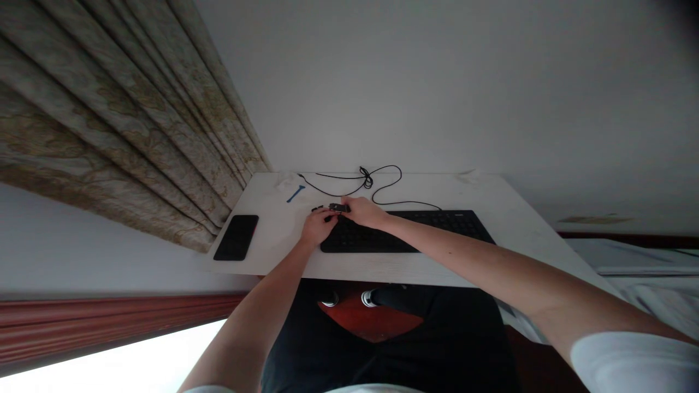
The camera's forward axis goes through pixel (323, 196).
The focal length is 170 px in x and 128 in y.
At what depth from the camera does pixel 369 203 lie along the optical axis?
0.374m

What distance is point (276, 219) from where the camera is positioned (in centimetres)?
50.1

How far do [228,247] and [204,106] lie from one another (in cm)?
42.6

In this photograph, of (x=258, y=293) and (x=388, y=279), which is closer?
(x=258, y=293)

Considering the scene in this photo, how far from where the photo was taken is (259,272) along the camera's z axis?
40.9cm

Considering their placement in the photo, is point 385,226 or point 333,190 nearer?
point 385,226

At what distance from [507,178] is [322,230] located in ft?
2.532

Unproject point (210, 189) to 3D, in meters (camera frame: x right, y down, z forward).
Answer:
(-0.276, -0.022, 0.418)

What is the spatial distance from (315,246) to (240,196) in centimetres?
34.5

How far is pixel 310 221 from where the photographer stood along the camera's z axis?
16.48 inches

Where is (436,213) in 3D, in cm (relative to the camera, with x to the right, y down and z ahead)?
(30.5, 6.4, 45.7)

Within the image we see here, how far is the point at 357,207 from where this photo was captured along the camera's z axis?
0.376m

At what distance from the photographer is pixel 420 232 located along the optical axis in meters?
0.294

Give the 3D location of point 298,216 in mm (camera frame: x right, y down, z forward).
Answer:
(-74, 81, 507)

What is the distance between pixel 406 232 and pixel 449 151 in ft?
1.776

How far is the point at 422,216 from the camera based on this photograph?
0.461 m

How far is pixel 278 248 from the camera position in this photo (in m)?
0.443

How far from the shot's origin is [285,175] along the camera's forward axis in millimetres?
620

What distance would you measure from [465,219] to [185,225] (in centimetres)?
67.3

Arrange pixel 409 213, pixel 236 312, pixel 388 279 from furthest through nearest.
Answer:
pixel 409 213 > pixel 388 279 > pixel 236 312

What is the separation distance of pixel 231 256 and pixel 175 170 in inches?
11.54

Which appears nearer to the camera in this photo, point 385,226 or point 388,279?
point 385,226

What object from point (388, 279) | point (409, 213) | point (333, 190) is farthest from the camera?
point (333, 190)
